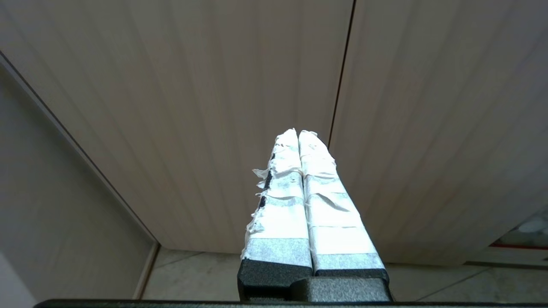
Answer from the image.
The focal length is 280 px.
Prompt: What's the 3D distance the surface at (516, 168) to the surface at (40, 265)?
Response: Roughly 0.827 m

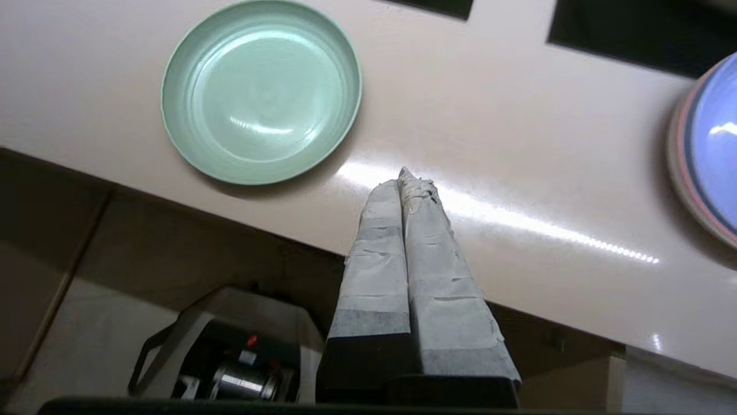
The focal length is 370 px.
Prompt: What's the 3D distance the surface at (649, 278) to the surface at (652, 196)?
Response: Roughly 0.076 m

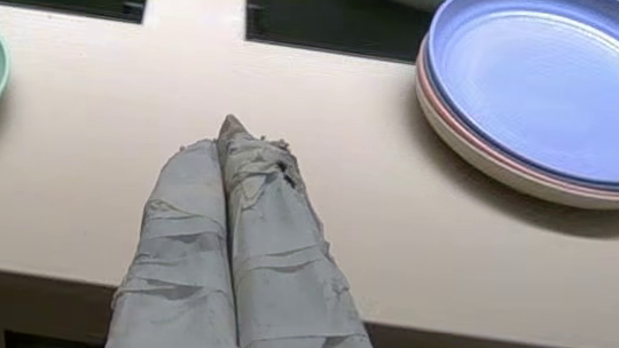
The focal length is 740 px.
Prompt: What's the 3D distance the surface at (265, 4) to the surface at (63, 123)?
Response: Roughly 0.235 m

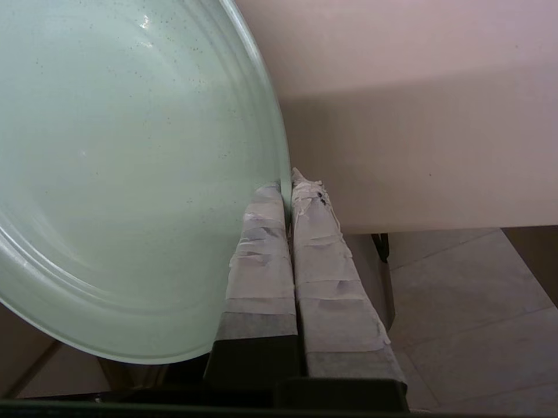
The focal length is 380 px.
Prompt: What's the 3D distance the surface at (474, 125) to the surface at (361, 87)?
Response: Roughly 0.057 m

